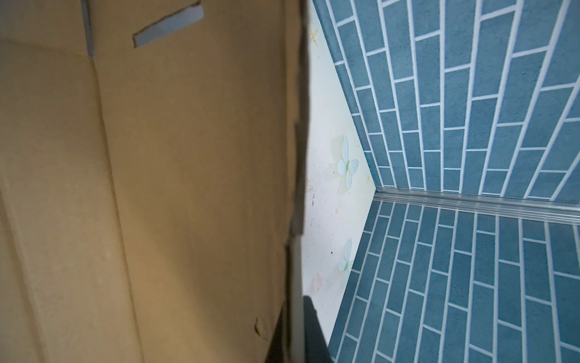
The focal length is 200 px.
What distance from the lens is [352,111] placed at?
1.695 feet

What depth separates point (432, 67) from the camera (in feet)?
1.201

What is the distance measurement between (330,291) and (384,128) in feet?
1.287

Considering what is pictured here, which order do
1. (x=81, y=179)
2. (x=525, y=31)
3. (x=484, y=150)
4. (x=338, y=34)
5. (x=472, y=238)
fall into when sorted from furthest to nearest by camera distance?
(x=472, y=238), (x=484, y=150), (x=338, y=34), (x=525, y=31), (x=81, y=179)

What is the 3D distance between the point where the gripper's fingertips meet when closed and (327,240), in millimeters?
362

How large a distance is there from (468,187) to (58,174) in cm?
74.7

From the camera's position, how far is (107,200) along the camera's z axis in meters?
0.168

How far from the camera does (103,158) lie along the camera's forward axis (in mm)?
162

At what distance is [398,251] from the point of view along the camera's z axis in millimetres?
598

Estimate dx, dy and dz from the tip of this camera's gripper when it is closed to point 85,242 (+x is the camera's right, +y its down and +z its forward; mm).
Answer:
(-163, -13, 65)

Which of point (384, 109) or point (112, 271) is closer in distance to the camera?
point (112, 271)

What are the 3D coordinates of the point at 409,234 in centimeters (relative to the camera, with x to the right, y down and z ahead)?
(34.0, 12.3, 60.9)

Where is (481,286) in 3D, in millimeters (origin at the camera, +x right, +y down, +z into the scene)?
(430, 207, 469)

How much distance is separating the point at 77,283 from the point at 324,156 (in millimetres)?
363

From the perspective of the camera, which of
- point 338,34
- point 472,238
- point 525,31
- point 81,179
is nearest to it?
point 81,179

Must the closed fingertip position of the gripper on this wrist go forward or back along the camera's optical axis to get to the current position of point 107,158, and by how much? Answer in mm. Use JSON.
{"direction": "forward", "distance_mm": 71}

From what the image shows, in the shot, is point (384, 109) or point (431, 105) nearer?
point (431, 105)

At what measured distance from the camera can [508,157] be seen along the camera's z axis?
432 mm

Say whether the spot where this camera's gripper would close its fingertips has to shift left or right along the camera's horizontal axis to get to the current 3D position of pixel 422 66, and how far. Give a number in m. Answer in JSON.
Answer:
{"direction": "right", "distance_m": 0.232}

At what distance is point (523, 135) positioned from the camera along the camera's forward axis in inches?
15.26

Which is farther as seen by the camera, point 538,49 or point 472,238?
point 472,238

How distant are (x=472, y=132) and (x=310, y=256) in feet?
1.349

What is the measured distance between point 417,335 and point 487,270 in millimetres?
220

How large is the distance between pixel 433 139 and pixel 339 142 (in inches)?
8.87

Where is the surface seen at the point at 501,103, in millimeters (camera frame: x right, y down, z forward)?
(365, -145, 362)

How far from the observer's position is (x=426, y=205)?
2.064 ft

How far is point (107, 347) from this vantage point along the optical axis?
0.578ft
